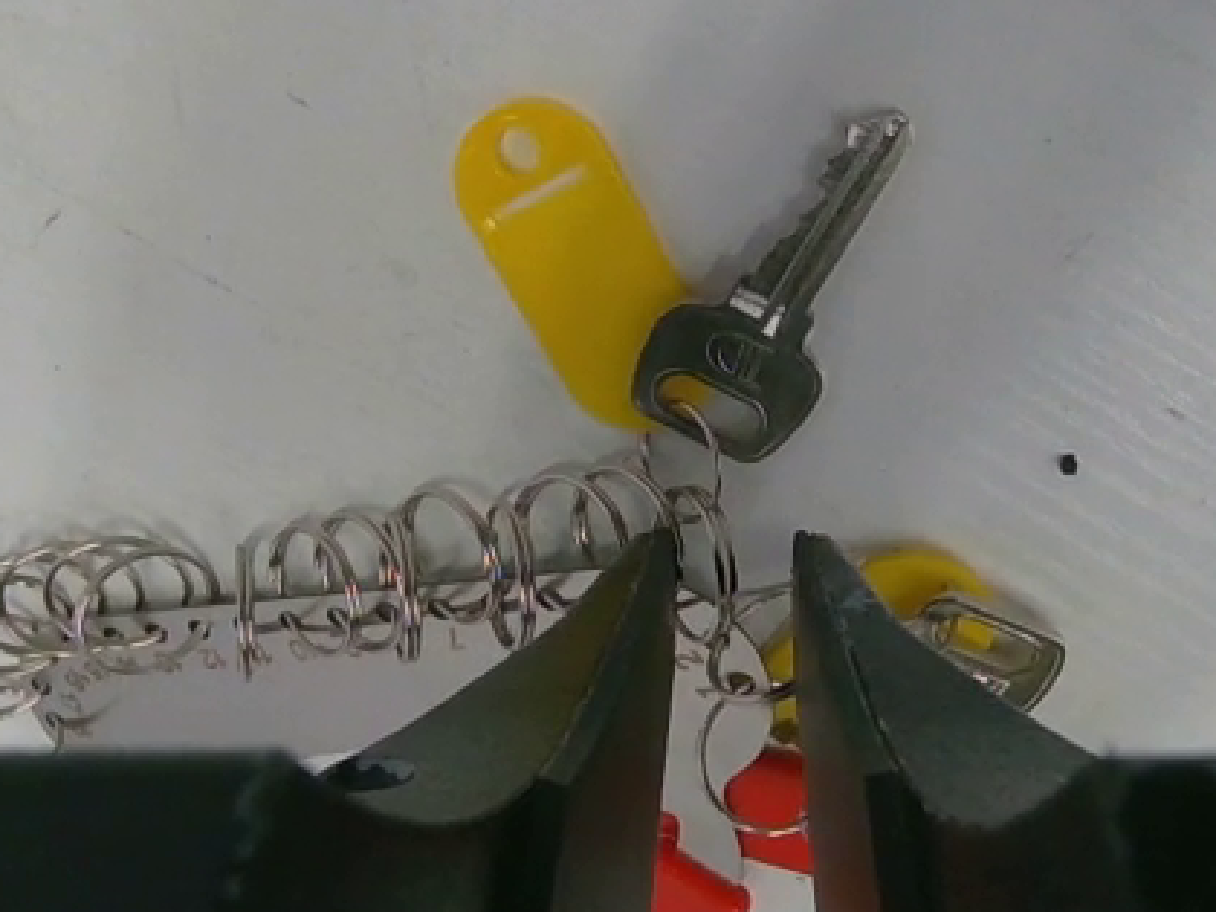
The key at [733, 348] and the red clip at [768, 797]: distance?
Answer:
8.0 centimeters.
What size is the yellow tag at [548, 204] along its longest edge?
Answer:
3.6 centimeters.
